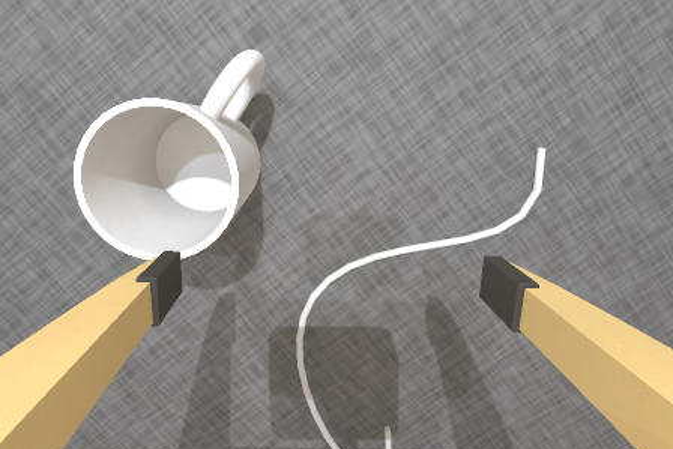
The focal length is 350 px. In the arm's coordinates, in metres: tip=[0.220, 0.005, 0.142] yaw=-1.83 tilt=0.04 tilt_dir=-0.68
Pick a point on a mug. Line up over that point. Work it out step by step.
Mug: pixel (172, 167)
Where the gripper would land: (316, 207)
Gap right in the image ≈ -0.093 m
Gap up in the image ≈ 0.025 m
Image right, in the arm's axes = (cos(yaw), sin(yaw)) = (cos(-1.83), sin(-1.83)) = (-0.256, -0.967)
Image up, in the arm's axes = (-sin(yaw), cos(yaw)) = (0.967, -0.256)
Move = gap right × image right + gap up × image up = -0.093 × (-0.256, -0.967) + 0.025 × (0.967, -0.256) = (0.048, 0.084) m
Goal = tip + move = (0.220, 0.005) + (0.048, 0.084) = (0.268, 0.089) m
Length of the move = √(0.048² + 0.084²) = 0.097 m
Already lined up (within 0.02 m)? 0.097 ≥ 0.02, so no
